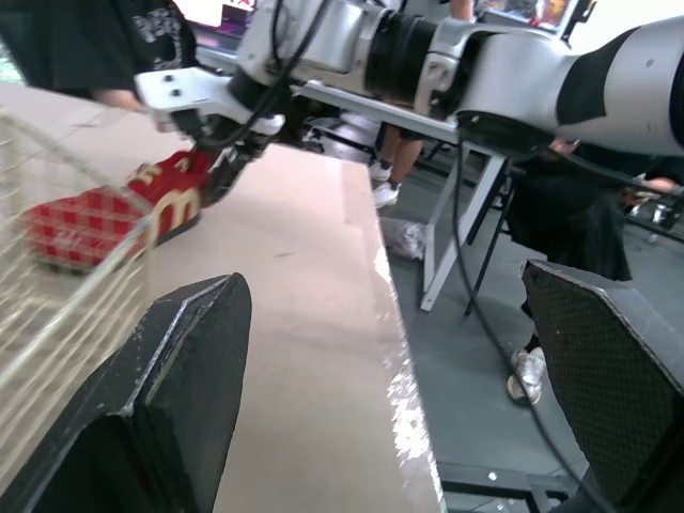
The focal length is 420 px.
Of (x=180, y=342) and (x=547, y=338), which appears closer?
(x=180, y=342)

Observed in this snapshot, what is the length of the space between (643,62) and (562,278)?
0.20 m

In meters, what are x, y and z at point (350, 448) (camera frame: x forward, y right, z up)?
(0.250, 0.002, -0.116)

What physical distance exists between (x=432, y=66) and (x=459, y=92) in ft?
0.08

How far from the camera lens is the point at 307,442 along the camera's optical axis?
245 millimetres

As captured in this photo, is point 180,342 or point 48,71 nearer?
point 180,342

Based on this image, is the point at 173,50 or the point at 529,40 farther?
the point at 173,50

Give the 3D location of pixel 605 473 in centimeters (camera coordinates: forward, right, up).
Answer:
(7.0, 4.4, -3.7)

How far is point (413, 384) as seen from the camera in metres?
0.31

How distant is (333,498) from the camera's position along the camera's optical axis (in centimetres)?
22.2

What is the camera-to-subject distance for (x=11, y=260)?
0.832ft

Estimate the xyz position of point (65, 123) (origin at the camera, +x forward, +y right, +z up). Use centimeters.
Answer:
(50.3, -33.9, 15.6)

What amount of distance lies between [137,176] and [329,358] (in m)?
0.21

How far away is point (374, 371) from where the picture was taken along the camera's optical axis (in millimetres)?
308

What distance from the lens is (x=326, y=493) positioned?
223 mm

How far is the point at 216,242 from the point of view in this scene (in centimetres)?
39.3

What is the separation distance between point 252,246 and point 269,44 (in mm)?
182

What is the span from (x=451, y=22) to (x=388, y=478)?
0.947 feet

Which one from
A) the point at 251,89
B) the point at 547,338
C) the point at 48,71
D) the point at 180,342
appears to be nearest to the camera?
the point at 180,342

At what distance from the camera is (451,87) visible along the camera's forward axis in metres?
0.28

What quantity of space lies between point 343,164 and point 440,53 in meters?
0.38

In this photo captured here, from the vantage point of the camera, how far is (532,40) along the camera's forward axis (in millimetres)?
258

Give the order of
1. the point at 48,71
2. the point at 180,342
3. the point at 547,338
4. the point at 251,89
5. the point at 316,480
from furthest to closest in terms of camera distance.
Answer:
the point at 48,71 → the point at 251,89 → the point at 316,480 → the point at 547,338 → the point at 180,342
